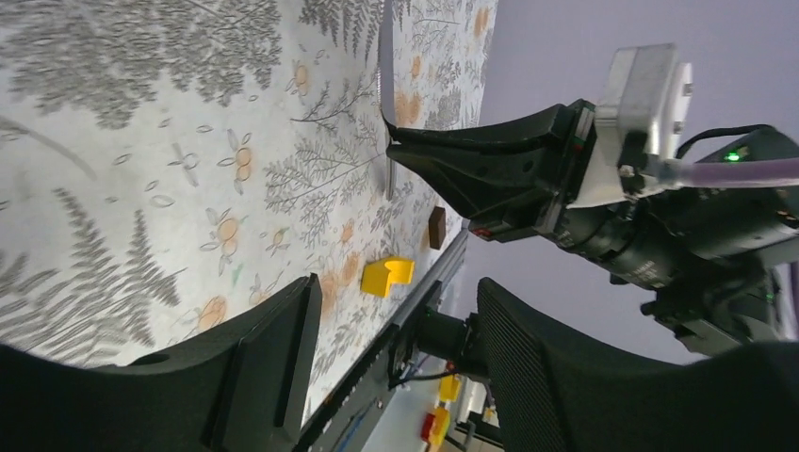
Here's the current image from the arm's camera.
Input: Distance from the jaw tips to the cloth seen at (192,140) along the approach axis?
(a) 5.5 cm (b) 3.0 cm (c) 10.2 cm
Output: a
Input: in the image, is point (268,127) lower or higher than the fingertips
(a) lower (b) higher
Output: b
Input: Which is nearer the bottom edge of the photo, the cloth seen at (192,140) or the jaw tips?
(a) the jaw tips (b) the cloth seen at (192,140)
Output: a
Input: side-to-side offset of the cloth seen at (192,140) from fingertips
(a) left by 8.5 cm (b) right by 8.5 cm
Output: a
